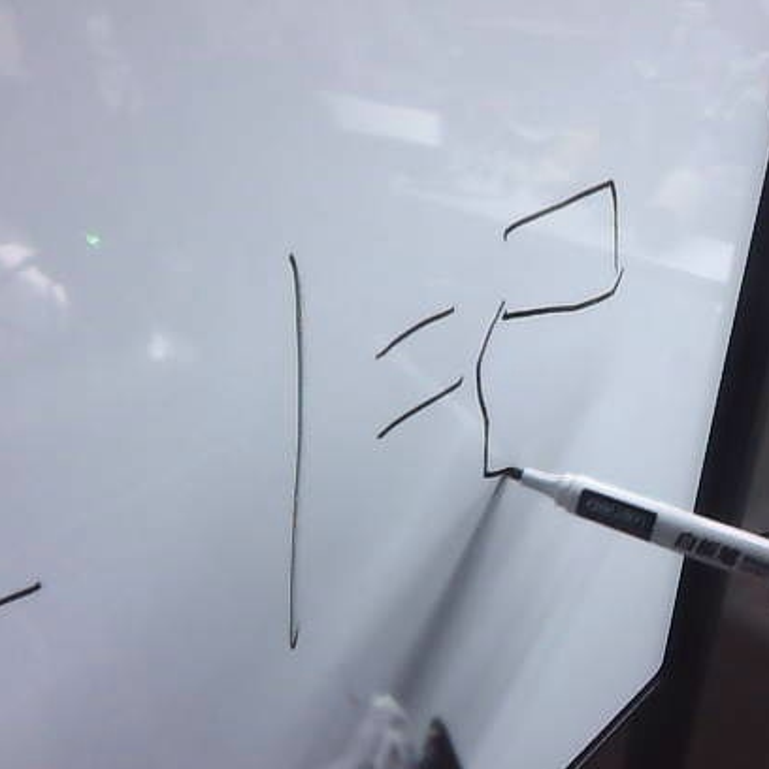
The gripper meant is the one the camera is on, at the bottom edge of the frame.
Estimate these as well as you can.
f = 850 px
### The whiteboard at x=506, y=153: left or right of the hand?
In the photo, the whiteboard at x=506, y=153 is found to the right of the gripper.

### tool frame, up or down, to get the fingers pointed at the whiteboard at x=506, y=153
In the gripper frame, the vertical direction toward the whiteboard at x=506, y=153 is up.

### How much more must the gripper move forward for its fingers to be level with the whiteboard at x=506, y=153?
The whiteboard at x=506, y=153 lies ahead of the gripper tips, along the gripper axis, by 19.9 cm.

